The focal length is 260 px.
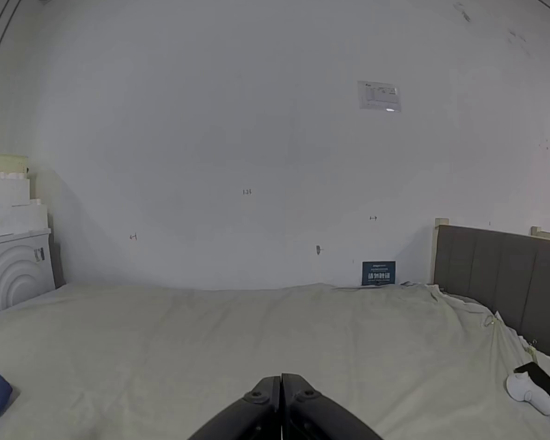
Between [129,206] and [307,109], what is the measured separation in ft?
3.425

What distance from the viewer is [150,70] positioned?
128.4 cm

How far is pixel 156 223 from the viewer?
1.297m

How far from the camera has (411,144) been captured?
3.965 feet

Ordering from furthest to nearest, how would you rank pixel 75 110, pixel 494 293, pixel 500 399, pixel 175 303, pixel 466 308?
pixel 75 110 > pixel 175 303 > pixel 466 308 > pixel 494 293 > pixel 500 399

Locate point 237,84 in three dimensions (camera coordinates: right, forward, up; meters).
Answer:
(-0.196, 1.259, 0.702)

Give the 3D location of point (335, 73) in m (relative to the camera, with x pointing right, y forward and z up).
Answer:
(0.297, 1.229, 0.764)

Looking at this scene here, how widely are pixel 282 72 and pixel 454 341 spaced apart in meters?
1.358

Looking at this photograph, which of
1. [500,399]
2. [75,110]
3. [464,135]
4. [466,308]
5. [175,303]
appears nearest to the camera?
[500,399]

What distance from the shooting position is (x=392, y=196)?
1.221 metres

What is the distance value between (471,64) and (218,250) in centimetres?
183.3

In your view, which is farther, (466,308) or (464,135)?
(464,135)

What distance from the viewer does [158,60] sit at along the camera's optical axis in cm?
128.0

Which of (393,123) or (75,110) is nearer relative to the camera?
(393,123)

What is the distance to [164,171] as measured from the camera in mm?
1290

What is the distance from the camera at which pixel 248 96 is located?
4.126ft

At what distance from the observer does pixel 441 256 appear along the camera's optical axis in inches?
41.34

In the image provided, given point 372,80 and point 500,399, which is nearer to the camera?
point 500,399

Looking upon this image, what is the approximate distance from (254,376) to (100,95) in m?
1.730

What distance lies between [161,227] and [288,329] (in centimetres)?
88.8

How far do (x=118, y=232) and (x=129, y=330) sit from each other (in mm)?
784

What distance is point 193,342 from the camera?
651 mm

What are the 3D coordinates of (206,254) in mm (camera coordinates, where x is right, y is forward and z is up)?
(-340, 1281, -167)
